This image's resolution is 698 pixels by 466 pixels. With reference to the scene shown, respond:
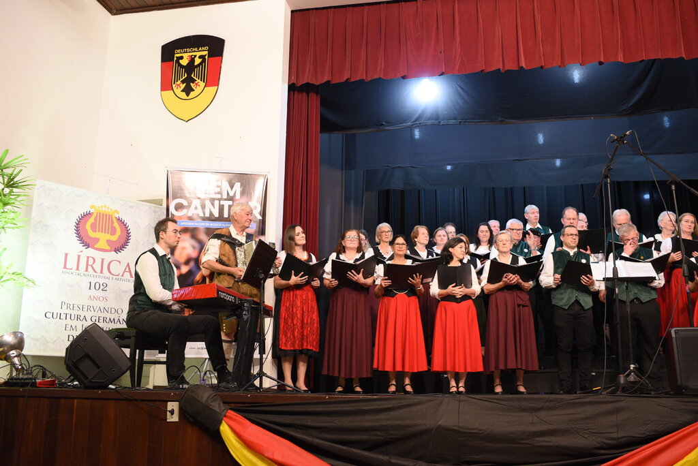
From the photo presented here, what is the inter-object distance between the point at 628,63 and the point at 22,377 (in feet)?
19.9

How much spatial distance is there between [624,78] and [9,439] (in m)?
6.13

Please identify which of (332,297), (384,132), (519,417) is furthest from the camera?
(384,132)

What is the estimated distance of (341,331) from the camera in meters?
5.16

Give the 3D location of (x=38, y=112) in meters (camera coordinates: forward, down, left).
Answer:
(5.83, -1.13, 2.91)

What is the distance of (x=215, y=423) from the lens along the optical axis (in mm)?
3646

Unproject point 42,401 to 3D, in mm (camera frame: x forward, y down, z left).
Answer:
(3902, 1058, 1922)

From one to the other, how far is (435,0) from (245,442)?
4902 mm

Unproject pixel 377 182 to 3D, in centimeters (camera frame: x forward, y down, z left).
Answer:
(834, -68, -38)

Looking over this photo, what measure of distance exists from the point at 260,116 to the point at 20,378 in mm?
3315

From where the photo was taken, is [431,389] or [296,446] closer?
[296,446]

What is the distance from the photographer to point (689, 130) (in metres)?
7.20

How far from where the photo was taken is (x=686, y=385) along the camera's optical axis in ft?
12.6

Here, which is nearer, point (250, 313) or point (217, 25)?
point (250, 313)

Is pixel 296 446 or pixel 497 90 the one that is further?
pixel 497 90

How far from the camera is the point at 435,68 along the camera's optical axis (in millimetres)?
6281

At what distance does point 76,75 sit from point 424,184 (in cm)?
431

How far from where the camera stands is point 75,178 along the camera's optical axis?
6289mm

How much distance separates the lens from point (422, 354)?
4.91 meters

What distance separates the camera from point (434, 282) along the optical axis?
502 centimetres

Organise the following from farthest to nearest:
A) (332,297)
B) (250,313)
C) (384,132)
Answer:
(384,132)
(332,297)
(250,313)

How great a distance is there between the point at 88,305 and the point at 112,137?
2016 millimetres

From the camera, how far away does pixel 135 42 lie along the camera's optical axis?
6852mm
